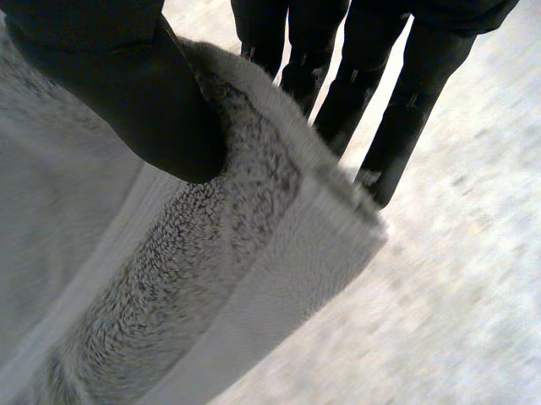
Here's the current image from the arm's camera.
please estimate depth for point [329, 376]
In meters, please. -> About 0.452m
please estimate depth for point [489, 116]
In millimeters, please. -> About 543mm
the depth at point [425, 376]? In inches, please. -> About 18.0in
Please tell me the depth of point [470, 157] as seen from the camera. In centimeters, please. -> About 52.8cm
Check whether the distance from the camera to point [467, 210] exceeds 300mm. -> Yes
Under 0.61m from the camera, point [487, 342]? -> Yes
